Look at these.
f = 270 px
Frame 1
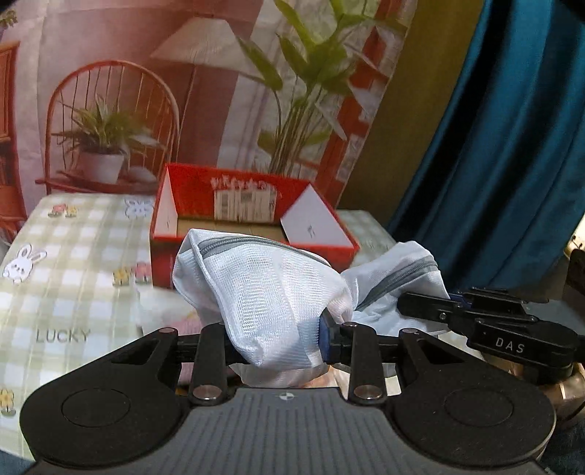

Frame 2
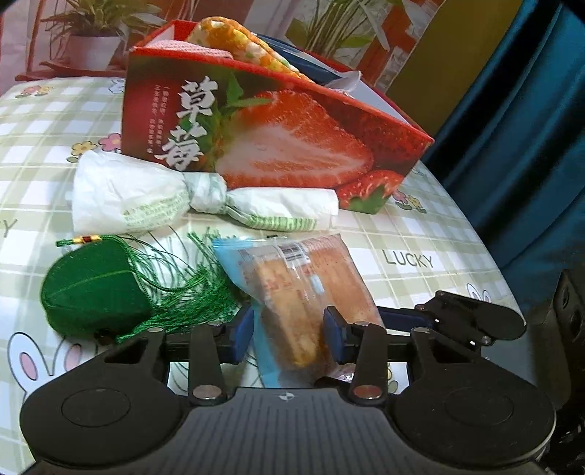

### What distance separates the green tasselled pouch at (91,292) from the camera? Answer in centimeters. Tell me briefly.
11.5cm.

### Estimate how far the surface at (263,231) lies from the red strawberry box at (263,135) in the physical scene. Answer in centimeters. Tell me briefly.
It comes to 8.5cm.

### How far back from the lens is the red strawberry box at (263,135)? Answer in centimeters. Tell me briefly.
Looks like 21.7cm.

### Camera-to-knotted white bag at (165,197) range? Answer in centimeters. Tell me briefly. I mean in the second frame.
About 19.3cm from the camera.

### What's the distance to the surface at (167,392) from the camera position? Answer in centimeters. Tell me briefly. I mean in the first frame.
5.6cm or so.

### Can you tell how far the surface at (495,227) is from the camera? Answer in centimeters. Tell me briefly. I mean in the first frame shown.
The camera is 56.2cm from the surface at (495,227).

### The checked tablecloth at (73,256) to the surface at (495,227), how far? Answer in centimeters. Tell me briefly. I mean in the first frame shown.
Just about 93.9cm.

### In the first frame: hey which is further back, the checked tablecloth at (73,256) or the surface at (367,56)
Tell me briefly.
My answer is the surface at (367,56).

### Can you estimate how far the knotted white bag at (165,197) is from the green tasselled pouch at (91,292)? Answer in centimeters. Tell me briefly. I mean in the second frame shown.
9.9cm or so.

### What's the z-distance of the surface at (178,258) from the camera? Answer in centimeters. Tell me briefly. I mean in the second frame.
About 19.8cm.

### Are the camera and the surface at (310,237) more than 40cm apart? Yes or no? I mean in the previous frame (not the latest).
yes

